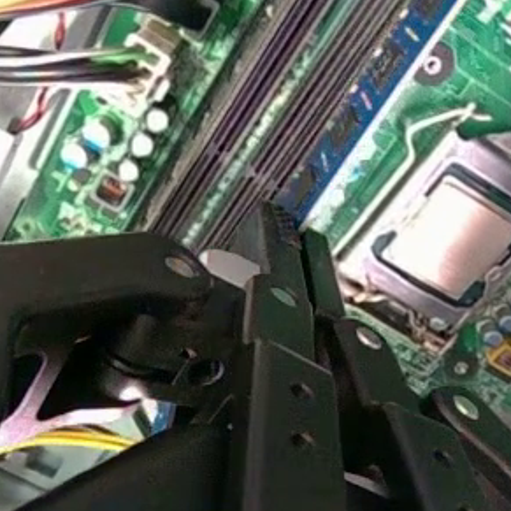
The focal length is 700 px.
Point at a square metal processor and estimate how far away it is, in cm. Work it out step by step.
Position in the image: (455, 236)
Opposite edges: (423, 283), (484, 195)
Size in the image = sqrt((484 - 423)^2 + (283 - 195)^2) = 107 px
Physical size: about 3.3 cm
Distance = focal length * physical size / size in the image = 700 * 3.3 / 107 = 21.6 cm
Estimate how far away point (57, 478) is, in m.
0.303
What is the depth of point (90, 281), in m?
0.100
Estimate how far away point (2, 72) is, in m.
0.151
